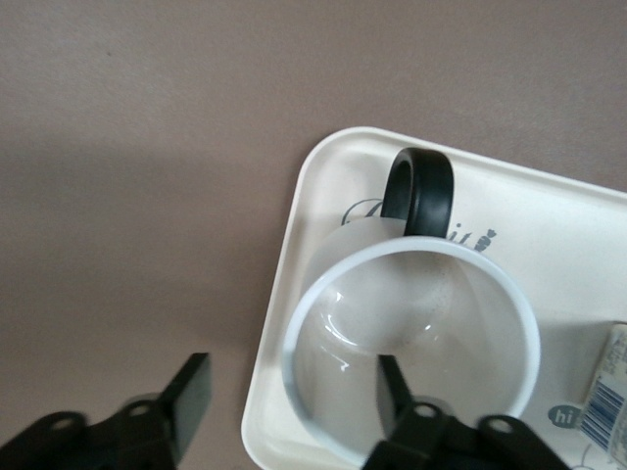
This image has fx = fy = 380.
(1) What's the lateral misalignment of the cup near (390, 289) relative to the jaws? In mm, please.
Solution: For the cup near (390, 289): 51 mm to the right.
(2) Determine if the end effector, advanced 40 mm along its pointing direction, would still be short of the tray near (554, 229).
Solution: yes
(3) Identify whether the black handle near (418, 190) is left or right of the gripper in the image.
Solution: Should be right.
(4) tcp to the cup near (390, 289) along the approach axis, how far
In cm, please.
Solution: Roughly 5.1 cm ahead of the tips.
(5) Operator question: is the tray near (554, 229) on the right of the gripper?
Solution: yes
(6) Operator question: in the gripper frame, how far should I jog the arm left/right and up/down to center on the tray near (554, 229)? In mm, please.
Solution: To line the gripper up with the tray near (554, 229) in its own frame, it should move 144 mm to the right and 63 mm up.
